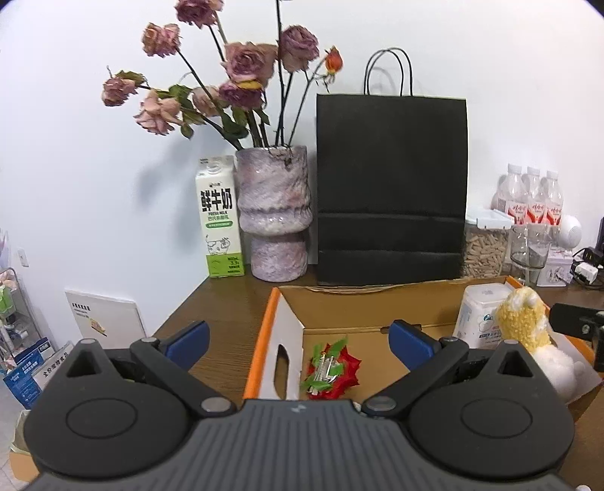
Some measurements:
What's the depth to the red flower hair clip at (332, 372), in centimetres? Leave out the unit.
Answer:
25.2
Taking 56 centimetres as the threshold, is the cardboard box at (281, 325) beyond it from the camera? Yes or no?
Answer:
No.
Which has the larger depth value, the spot at (114, 172) or the spot at (443, 127)?
Answer:
spot at (114, 172)
Is the spot at (509, 252) set back farther from the camera than the spot at (416, 300)? Yes or no?
Answer:
Yes.
Which is farther from the spot the photo was taken from, the spot at (192, 301) or the spot at (71, 190)?
Answer:
spot at (71, 190)
Looking at this photo, what's the depth of the spot at (469, 133), in centimetres? Leave out the unit.
Answer:
46.8
